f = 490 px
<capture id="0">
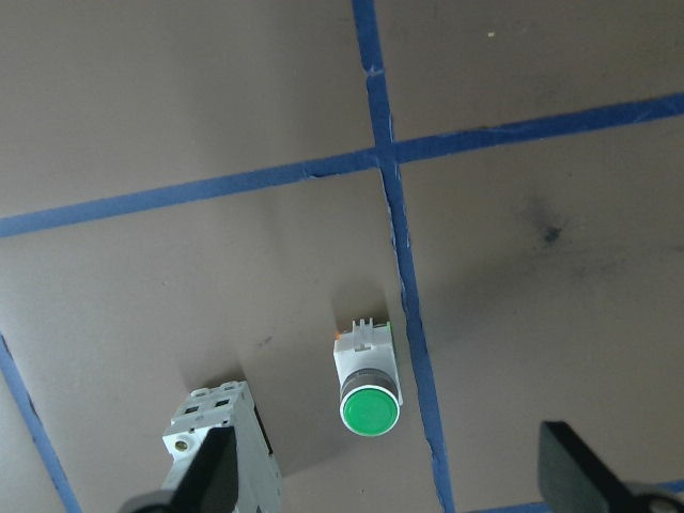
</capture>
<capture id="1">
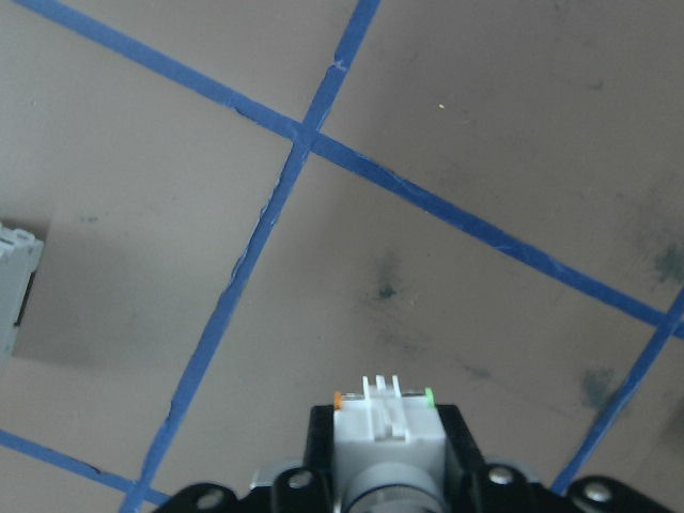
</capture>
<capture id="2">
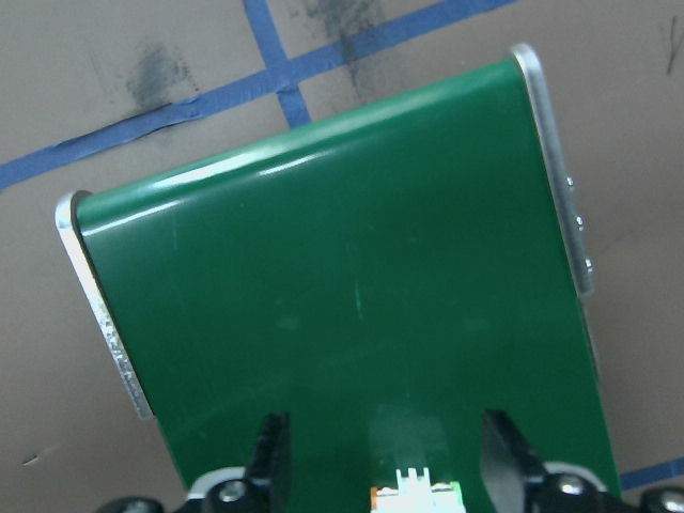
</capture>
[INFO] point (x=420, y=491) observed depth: 6.8 in
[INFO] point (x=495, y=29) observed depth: 8.3 in
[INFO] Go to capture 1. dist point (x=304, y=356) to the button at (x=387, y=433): 6.4 in
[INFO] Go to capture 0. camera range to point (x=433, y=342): 11.0 in
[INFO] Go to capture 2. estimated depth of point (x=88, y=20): 8.5 in
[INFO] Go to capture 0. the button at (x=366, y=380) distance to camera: 8.9 in
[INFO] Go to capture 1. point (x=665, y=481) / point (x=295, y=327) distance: 10.4 in
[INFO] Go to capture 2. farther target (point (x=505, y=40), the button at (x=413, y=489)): point (x=505, y=40)
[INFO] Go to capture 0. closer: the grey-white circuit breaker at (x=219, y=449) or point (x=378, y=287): the grey-white circuit breaker at (x=219, y=449)
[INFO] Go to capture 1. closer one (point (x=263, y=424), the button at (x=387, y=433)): the button at (x=387, y=433)
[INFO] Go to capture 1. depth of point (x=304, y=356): 11.4 in
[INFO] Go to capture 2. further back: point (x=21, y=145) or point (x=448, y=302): point (x=21, y=145)
